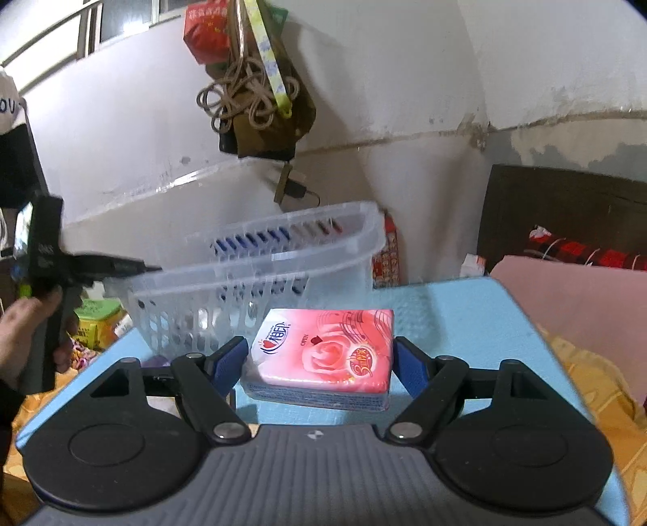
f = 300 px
Find a pink cushion and give the pixel. Answer: <574, 303>
Find the blue table. Give the pixel, then the depth in metres. Answer: <464, 323>, 0.289 meters
Give a pixel on a dark headboard, and its distance along the optical axis in metres. Answer: <565, 210>, 0.668 meters
